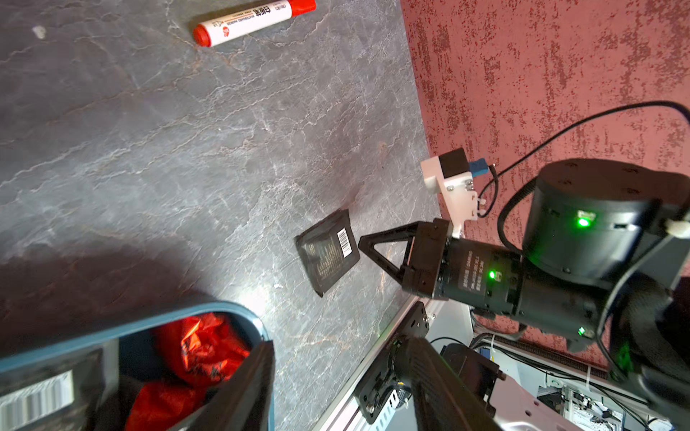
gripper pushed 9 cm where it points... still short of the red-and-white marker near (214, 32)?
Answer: yes
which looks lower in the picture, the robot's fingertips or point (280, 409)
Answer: point (280, 409)
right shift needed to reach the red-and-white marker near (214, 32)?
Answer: no
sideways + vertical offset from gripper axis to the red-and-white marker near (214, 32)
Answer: 10.9 cm to the left / 12.5 cm up
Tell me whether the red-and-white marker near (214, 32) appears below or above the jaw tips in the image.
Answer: above
